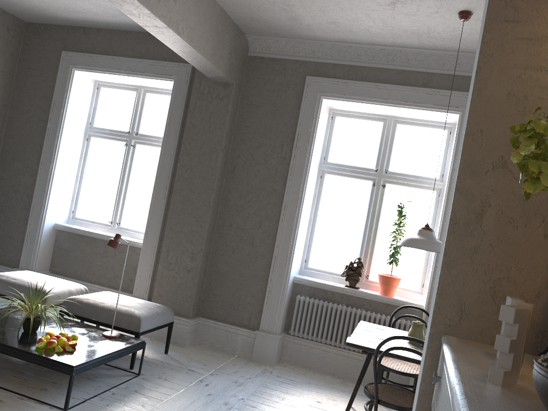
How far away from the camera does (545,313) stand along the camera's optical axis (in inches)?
46.3

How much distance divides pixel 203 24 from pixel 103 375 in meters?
3.03

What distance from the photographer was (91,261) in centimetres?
570

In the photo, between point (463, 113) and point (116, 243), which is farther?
point (463, 113)

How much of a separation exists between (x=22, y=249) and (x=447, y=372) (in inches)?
234

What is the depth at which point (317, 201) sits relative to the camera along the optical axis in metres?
5.22

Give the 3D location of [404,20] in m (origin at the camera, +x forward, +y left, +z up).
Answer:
(3.96, -0.92, 1.55)

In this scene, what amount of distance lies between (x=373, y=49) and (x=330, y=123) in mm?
924

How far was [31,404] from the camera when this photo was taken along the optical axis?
3.10 meters

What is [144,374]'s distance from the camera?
395 cm

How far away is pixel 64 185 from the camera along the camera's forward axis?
5.85m

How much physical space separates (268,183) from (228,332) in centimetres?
161

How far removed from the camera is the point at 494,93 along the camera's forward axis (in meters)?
1.24

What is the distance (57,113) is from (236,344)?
347 centimetres

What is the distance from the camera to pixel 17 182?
580 cm

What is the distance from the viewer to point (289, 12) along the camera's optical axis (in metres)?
4.23

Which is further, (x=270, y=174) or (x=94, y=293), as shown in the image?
(x=270, y=174)

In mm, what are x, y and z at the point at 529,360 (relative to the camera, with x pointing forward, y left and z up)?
(1093, -542, -359)

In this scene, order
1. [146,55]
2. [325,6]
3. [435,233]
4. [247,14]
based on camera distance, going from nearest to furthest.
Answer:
[325,6] < [247,14] < [435,233] < [146,55]

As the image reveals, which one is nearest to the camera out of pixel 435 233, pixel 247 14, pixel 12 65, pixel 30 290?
pixel 30 290

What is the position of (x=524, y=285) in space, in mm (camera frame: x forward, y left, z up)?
(1193, -578, -201)

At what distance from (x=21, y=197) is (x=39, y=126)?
89 centimetres

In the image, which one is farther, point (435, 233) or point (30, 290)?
point (435, 233)
